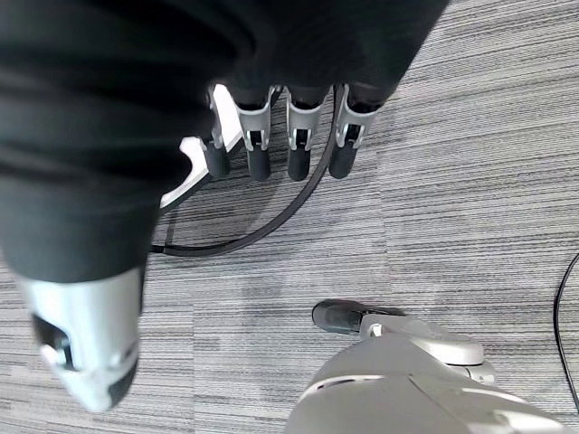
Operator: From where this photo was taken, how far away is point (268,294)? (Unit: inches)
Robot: 23.3
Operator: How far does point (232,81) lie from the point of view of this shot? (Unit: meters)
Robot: 0.089
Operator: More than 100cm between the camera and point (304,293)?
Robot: no
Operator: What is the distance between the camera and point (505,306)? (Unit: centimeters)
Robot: 49.6
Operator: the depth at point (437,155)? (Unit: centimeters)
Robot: 52.1
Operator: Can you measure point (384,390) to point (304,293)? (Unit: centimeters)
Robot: 41.3
